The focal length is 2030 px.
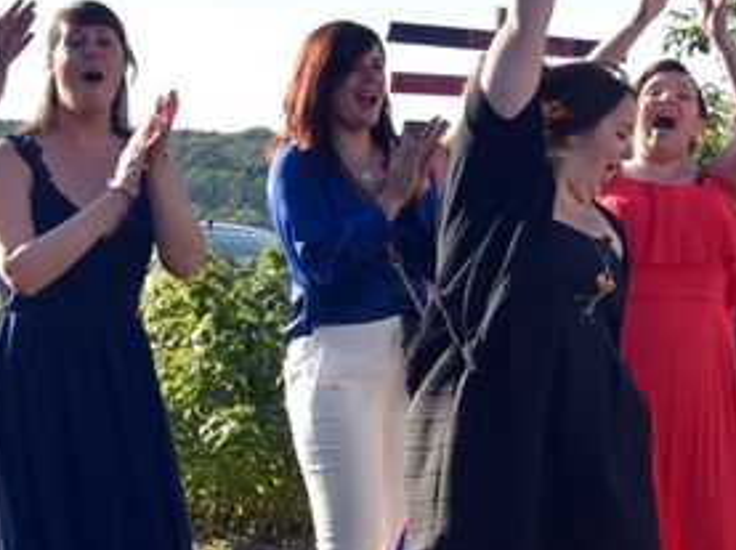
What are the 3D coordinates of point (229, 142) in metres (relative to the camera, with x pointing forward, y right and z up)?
(44.56, -3.01, 2.90)

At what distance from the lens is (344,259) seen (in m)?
5.68

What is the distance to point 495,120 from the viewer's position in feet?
15.6

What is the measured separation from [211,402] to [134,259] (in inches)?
183

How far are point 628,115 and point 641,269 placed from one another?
1.02m

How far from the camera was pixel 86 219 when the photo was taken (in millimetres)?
4925

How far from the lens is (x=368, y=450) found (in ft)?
18.8

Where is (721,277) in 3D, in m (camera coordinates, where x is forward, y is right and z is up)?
(6.04, 1.06, -0.01)

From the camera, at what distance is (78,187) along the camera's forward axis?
516 centimetres

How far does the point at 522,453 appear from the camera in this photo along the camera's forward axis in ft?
15.9

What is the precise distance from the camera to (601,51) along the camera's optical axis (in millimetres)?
5829

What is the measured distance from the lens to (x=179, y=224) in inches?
200

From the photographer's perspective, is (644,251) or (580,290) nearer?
(580,290)

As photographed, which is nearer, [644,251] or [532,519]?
[532,519]

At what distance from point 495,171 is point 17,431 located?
136cm

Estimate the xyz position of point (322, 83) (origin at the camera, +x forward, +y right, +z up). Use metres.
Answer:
(5.79, -0.13, 0.54)

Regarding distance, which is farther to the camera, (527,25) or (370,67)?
(370,67)

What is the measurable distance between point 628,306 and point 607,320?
3.06ft

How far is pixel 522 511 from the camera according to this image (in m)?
4.81

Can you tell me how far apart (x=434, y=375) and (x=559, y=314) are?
34 centimetres

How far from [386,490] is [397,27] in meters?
1.72
